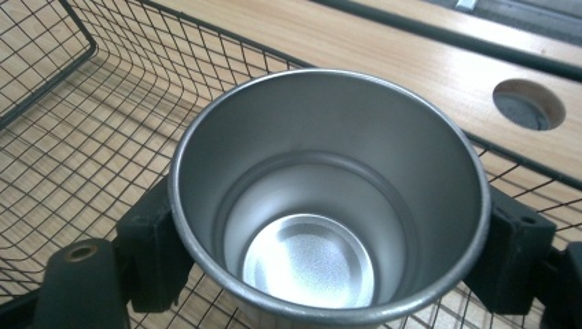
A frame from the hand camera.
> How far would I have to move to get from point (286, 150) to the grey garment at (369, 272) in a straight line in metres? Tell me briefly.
I don't see a grey garment.
> Point (66, 141): less than 0.1 m from camera? Reply YES or NO.
NO.
> Under 0.09 m from the camera, point (29, 151)? Reply YES or NO.
NO.
> Can the camera see the metal cup right now? Reply YES or NO.
YES.
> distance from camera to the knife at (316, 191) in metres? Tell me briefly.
I can't spot any knife.
